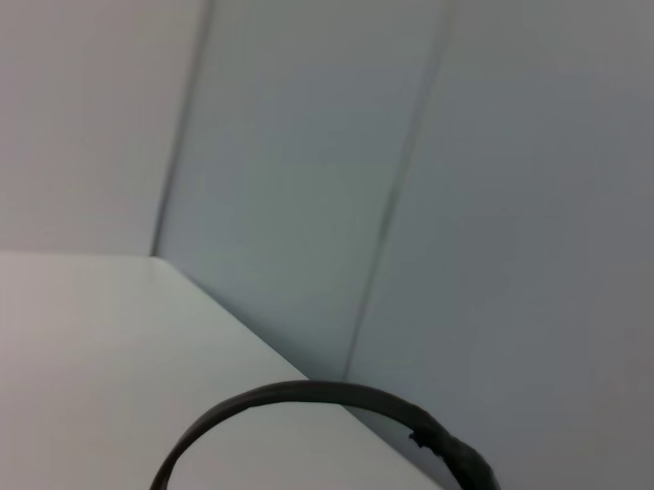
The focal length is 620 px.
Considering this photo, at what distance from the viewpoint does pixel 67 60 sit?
0.720m

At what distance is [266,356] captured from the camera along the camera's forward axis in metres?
0.632

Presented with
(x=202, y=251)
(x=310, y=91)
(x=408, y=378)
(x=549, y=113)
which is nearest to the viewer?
(x=549, y=113)

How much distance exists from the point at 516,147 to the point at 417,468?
268 mm

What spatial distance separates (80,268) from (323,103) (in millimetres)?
361

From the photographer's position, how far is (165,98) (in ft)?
2.646

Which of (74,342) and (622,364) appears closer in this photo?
(622,364)

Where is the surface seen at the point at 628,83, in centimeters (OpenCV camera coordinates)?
(18.8, -10.4, 39.8)

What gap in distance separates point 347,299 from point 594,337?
243mm

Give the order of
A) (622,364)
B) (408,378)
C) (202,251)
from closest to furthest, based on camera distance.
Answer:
1. (622,364)
2. (408,378)
3. (202,251)

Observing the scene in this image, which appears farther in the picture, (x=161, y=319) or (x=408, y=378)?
(x=161, y=319)

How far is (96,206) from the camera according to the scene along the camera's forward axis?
2.634ft

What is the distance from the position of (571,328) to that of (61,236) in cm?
62.8

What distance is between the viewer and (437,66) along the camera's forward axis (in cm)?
52.0

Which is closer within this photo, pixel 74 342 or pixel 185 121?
pixel 74 342

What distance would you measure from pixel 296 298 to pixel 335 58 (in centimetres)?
24.8

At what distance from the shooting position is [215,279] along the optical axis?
2.522ft

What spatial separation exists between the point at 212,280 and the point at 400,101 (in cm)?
35.2

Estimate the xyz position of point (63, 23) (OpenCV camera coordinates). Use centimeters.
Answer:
(-30.4, -25.1, 70.4)

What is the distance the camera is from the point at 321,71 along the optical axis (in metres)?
0.632

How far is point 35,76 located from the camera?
2.314ft

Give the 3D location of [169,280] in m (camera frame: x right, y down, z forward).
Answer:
(-0.210, 0.043, 0.790)

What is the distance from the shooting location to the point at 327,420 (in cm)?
53.2
